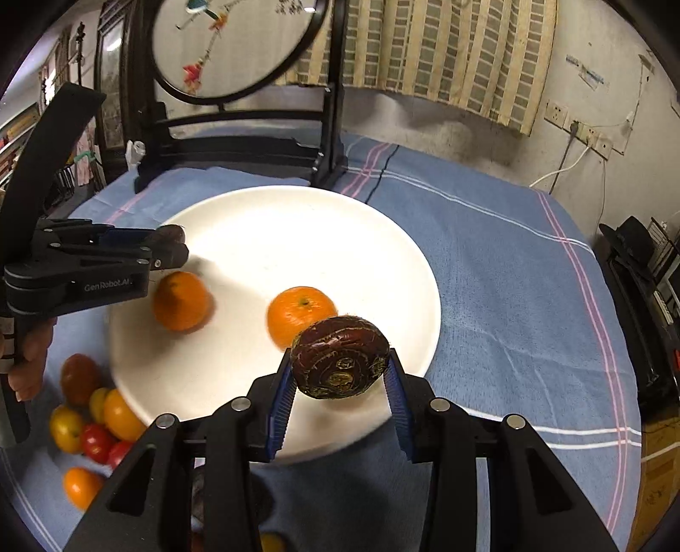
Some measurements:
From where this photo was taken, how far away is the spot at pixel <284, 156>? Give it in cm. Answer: 31.6 cm
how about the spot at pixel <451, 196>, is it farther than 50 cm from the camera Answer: No
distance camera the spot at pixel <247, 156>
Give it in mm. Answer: 327 mm
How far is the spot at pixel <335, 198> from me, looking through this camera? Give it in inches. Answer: 10.0 in
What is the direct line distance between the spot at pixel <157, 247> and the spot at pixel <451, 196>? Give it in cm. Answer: 37.1 cm
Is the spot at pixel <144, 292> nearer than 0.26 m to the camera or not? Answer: Yes
